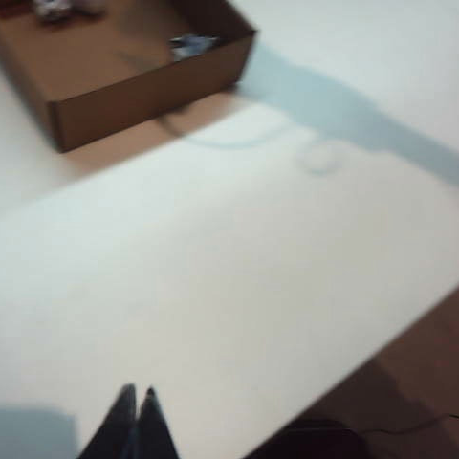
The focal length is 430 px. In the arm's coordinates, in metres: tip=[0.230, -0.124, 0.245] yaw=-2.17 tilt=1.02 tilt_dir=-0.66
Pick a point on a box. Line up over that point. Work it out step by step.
Box: at (144, 91)
Going straight down, the gripper lands at: (131, 453)
Gap right in the image: about -0.011 m (measured in the arm's xy plane; from this camera angle, the point appears right of the landing spot)
Gap up in the image: about 0.275 m
Image right, in the arm's axes = (cos(yaw), sin(yaw)) = (cos(-2.17), sin(-2.17)) = (-0.564, -0.826)
Image up, in the arm's axes = (-sin(yaw), cos(yaw)) = (0.826, -0.564)
Move = gap right * image right + gap up * image up = -0.011 * (-0.564, -0.826) + 0.275 * (0.826, -0.564) = (0.233, -0.146) m
Goal = tip + move = (0.230, -0.124) + (0.233, -0.146) = (0.463, -0.270) m
Length of the move = sqrt(0.233^2 + (-0.146)^2) = 0.275 m
Lined up before moving (within 0.02 m)? 0.275 >= 0.02, so no
